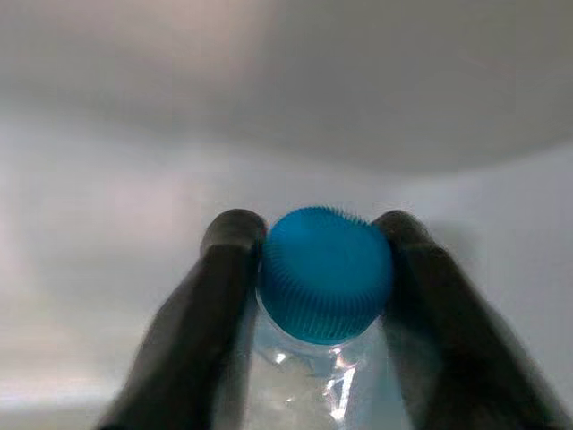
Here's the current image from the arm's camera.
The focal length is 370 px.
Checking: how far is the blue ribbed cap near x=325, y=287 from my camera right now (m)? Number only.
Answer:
0.075
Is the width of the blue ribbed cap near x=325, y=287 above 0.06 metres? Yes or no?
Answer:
No.
